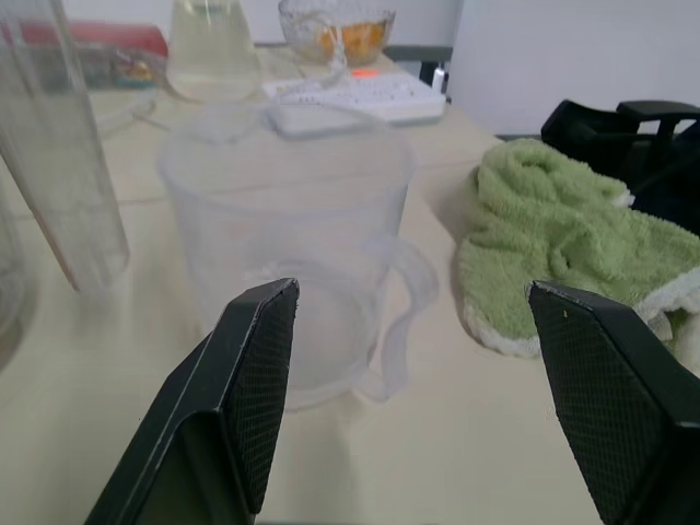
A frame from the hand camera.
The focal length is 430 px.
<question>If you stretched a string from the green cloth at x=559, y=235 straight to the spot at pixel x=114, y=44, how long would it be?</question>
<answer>48.0 centimeters.</answer>
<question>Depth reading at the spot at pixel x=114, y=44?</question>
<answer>45.9 centimeters.</answer>
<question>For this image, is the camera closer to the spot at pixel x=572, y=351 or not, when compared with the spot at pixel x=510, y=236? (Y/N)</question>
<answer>Y.</answer>
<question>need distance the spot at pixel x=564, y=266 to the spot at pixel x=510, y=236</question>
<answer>3.7 centimeters.</answer>
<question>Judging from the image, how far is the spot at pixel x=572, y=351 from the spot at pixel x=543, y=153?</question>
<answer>24.1 centimeters.</answer>
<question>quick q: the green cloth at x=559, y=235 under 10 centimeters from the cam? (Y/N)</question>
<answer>N.</answer>
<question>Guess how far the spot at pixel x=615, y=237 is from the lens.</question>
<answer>26.0 centimeters.</answer>
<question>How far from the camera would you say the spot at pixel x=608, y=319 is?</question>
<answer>7.1 centimeters.</answer>
